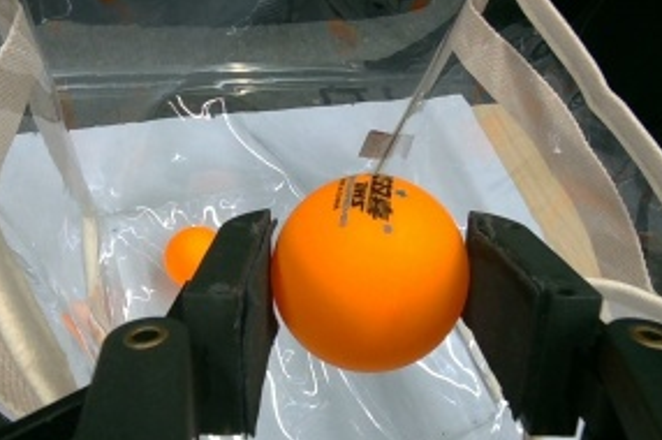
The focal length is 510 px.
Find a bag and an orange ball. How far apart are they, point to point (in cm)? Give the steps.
Bag: pixel (207, 77), depth ≈ 31.1 cm
Orange ball: pixel (186, 248), depth ≈ 30.4 cm
Offset across the image ≈ 10.6 cm
Depth offset = 31.1 − 30.4 = 0.7 cm
Total distance = √(offset across the image² + depth offset²) = √(10.6² + 0.7²) = 10.6 cm
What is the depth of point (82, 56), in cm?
25.6
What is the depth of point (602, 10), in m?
1.242
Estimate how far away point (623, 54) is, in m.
1.305
